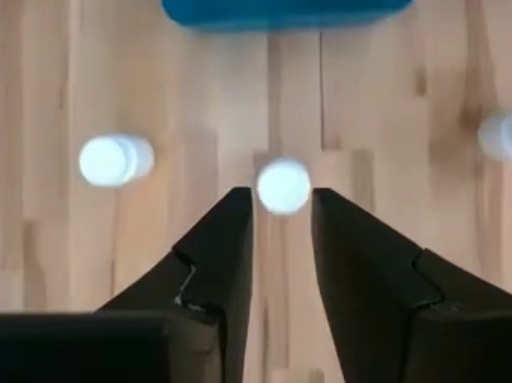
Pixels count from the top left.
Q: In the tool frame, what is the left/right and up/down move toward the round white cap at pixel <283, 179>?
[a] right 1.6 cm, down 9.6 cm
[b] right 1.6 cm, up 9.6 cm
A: [a] right 1.6 cm, down 9.6 cm
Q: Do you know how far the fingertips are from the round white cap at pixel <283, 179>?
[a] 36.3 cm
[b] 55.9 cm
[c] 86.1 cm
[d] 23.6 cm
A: [d] 23.6 cm
